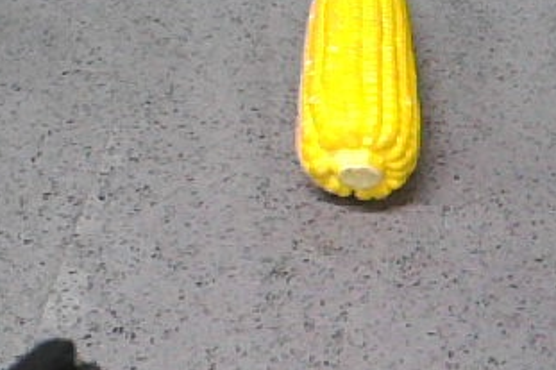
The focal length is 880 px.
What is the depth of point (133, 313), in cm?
32.7
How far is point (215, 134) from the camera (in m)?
0.40
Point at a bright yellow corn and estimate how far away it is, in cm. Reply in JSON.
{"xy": [360, 117], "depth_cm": 34.6}
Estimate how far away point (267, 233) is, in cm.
35.7
